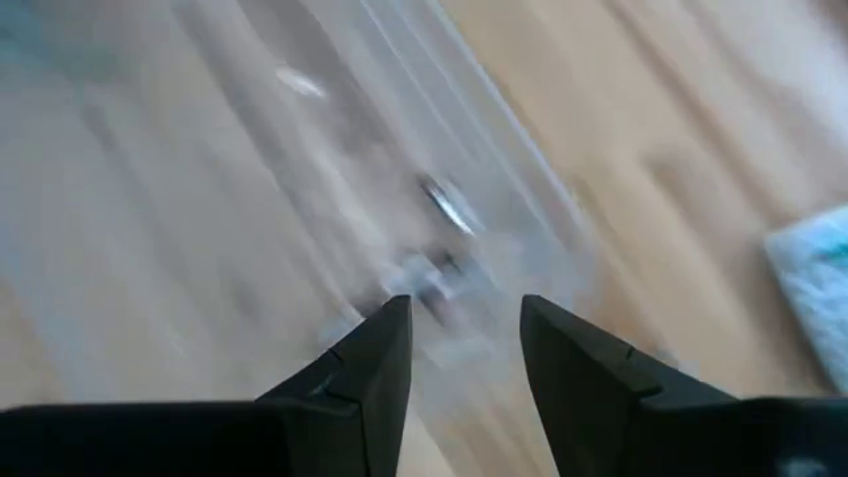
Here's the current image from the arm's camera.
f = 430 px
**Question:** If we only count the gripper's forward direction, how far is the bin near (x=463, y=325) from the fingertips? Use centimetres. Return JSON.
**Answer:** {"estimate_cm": 15.9}

